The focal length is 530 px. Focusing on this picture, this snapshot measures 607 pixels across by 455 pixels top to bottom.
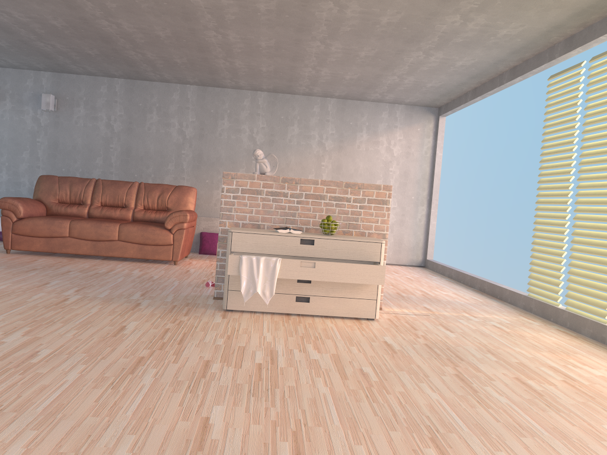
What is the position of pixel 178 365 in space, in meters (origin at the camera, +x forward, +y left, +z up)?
(2.61, 0.62, -0.68)

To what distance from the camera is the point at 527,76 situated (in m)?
5.43

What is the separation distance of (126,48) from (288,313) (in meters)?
3.96

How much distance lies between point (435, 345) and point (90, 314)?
2.28 metres

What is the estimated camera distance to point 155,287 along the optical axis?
4.70 m

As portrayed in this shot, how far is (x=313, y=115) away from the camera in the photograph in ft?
26.1

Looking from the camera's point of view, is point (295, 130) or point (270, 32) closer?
point (270, 32)

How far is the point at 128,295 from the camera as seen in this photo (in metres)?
4.21

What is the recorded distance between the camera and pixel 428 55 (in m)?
5.42

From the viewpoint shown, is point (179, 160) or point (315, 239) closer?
point (315, 239)

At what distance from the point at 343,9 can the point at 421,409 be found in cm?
333

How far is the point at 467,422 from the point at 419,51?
4.11m

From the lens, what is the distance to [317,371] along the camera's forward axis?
2.67 meters

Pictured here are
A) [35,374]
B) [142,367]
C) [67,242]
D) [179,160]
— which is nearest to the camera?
[35,374]

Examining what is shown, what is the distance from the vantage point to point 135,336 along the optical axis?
10.1ft

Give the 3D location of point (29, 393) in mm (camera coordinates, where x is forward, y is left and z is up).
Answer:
(2118, 1104, -667)

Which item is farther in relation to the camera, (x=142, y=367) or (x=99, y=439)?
(x=142, y=367)

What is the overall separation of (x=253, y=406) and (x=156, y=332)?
48.5 inches

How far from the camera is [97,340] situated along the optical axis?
9.58 ft

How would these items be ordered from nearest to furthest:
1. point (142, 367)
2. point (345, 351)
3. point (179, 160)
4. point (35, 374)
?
point (35, 374)
point (142, 367)
point (345, 351)
point (179, 160)

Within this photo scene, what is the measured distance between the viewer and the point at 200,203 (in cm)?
791

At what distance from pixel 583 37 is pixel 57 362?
4.54m

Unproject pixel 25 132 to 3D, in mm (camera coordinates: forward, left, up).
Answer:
(7688, 4061, 1391)
